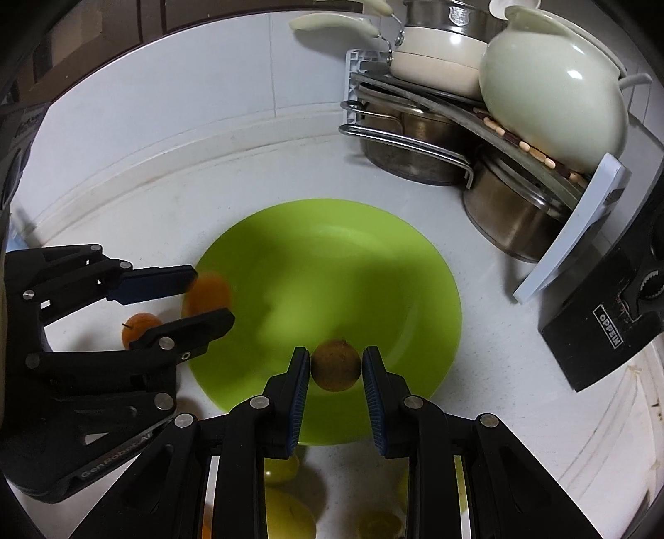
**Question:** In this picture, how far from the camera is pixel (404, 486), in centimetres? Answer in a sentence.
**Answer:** The z-distance from the camera to pixel (404, 486) is 11.1 centimetres.

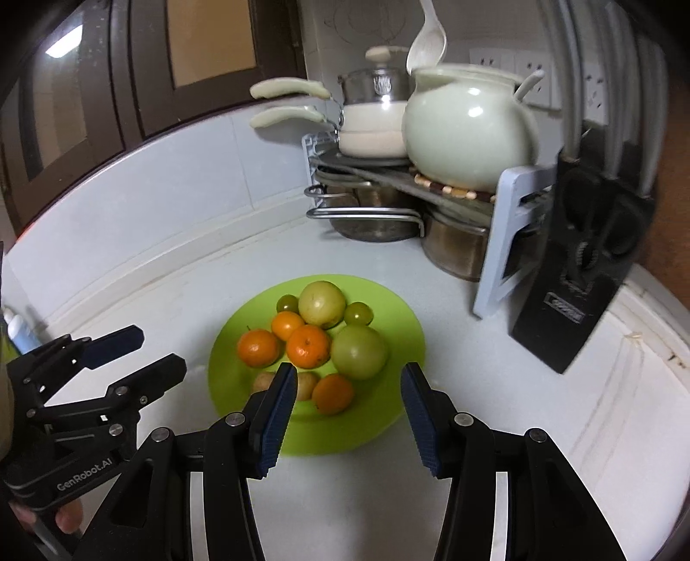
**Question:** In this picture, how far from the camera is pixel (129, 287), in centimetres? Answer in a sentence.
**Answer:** The z-distance from the camera to pixel (129, 287) is 39.2 centimetres.

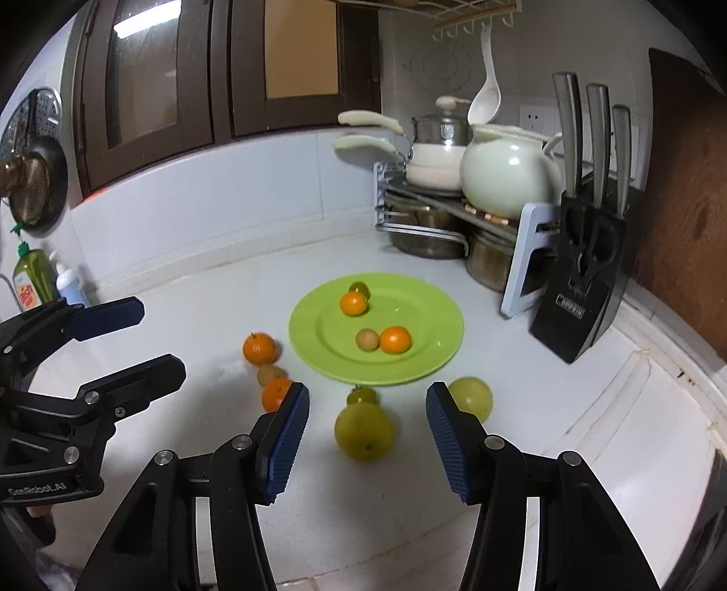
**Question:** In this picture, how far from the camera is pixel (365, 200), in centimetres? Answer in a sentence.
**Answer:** The z-distance from the camera to pixel (365, 200) is 62.2 centimetres.

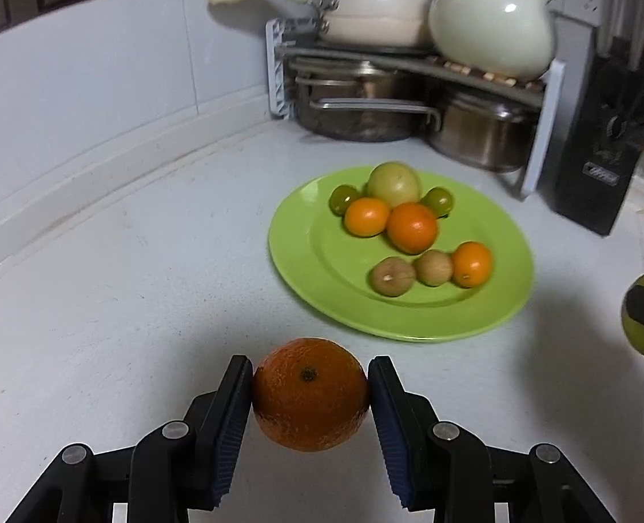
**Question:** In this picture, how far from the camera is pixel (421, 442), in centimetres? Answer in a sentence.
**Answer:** The z-distance from the camera to pixel (421, 442) is 7.1 centimetres.

